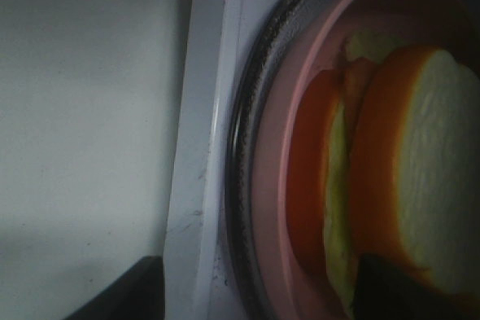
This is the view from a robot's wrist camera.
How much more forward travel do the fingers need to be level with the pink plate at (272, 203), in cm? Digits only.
3.0
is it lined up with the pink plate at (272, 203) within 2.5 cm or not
yep
